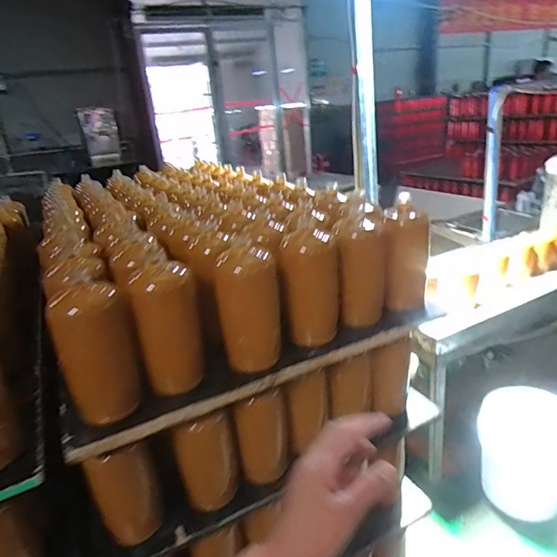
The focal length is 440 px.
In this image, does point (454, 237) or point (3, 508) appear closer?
point (3, 508)

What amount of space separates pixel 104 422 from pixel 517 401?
1515mm

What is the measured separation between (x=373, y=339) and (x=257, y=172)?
593 mm

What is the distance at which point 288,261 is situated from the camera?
0.621 metres

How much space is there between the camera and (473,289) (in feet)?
5.123

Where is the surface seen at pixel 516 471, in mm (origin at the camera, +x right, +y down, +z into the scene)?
(842, 682, 1542)

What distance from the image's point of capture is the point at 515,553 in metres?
1.444

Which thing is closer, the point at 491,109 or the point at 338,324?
the point at 338,324

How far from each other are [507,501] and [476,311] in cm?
67.5

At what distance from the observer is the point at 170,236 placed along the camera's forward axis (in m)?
0.736

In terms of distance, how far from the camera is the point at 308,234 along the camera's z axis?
622 mm

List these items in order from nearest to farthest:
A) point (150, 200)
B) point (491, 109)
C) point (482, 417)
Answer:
point (150, 200) → point (482, 417) → point (491, 109)

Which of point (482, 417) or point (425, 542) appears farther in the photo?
point (482, 417)

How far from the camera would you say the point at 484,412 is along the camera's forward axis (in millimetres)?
1600

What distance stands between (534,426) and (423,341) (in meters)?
0.538

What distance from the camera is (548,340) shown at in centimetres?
221.2

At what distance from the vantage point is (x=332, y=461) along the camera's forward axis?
380mm

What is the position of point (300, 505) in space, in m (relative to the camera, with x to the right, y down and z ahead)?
(0.018, 0.188, 0.361)

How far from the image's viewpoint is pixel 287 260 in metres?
0.621

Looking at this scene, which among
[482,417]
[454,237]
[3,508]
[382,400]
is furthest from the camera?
[454,237]

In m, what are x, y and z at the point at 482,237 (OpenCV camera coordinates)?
(1.047, -0.212, 2.238)

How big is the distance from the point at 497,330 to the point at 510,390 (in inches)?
8.69

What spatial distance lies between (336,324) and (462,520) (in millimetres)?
1298
